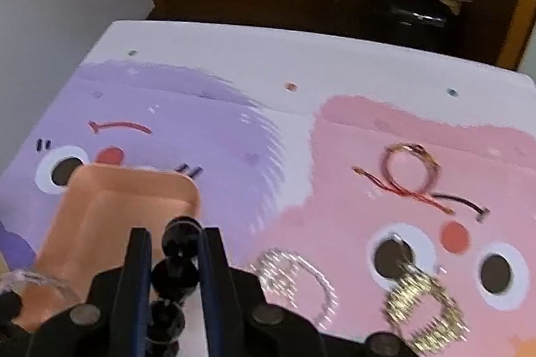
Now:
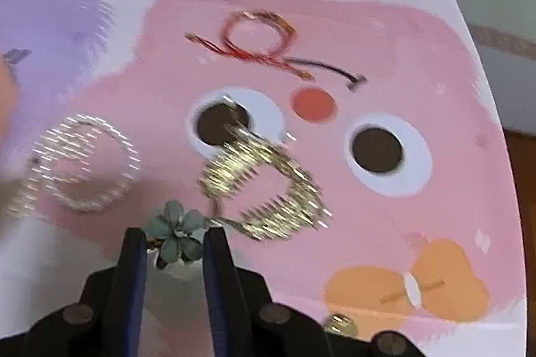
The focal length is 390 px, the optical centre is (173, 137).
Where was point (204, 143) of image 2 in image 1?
[382, 277]
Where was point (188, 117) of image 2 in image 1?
[368, 254]
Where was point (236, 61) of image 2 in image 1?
[397, 197]
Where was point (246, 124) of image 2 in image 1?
[411, 260]
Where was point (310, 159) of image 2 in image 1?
[454, 287]
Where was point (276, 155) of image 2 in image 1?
[434, 287]
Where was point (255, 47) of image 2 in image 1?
[410, 183]
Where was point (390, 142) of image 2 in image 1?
[503, 266]
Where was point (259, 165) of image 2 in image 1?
[422, 295]
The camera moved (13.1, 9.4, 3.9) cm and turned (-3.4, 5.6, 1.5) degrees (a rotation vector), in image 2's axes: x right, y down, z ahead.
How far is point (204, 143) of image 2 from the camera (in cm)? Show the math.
Same point in image 1: (382, 277)
Lens distortion: too large to triangulate
Depth ≈ 26.5 cm
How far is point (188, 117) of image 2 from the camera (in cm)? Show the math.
Same point in image 1: (368, 254)
Lens distortion: too large to triangulate
Depth ≈ 28.1 cm
